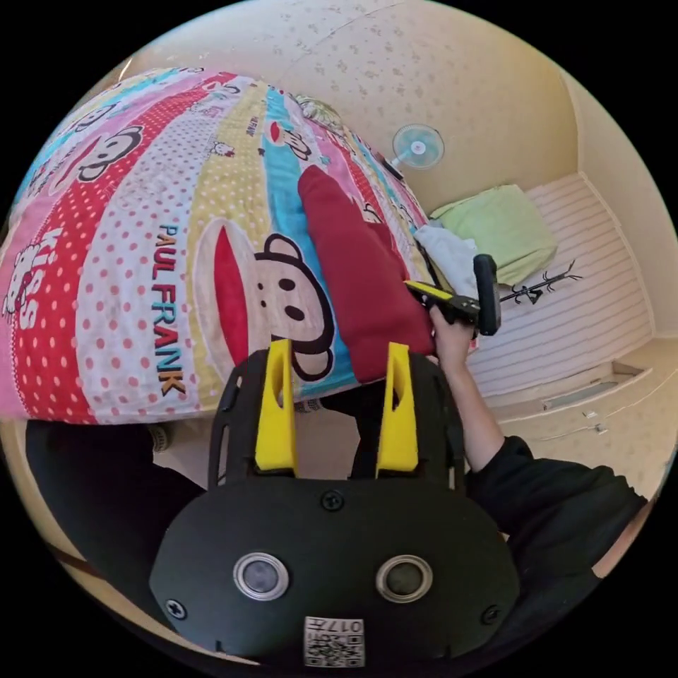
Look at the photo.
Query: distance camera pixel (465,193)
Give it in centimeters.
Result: approximately 156.2 cm
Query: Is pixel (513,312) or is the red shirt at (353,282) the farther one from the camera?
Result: pixel (513,312)
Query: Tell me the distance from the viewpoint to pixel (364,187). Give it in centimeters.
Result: approximately 56.7 cm
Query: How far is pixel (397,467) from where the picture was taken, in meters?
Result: approximately 0.061 m
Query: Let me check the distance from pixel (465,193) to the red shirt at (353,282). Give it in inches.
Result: approximately 98.6 in
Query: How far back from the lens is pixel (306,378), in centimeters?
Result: approximately 22.7 cm
